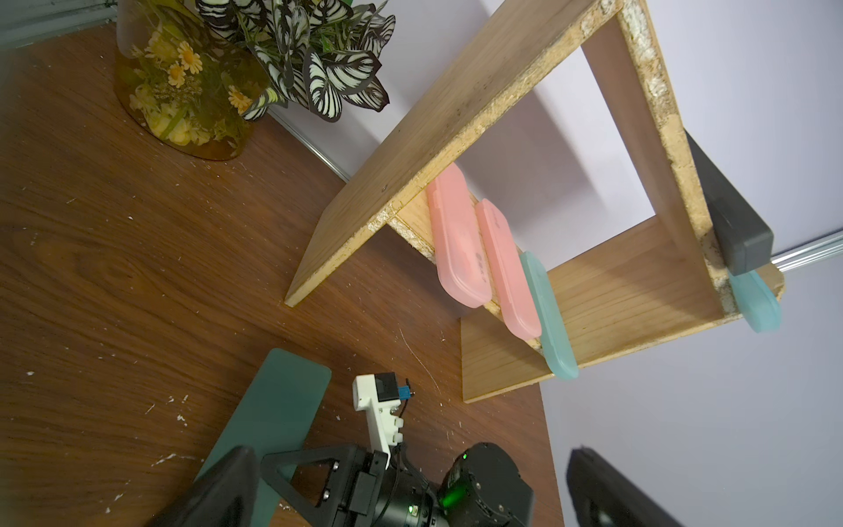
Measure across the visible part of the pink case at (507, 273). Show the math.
True size: about 20.4 cm
Edges: (484, 199), (527, 338)
Apparent size = sqrt((527 - 484)^2 + (338 - 199)^2) = 145 px
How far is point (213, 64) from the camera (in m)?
0.32
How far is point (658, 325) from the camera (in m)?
0.41
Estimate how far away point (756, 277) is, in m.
0.31
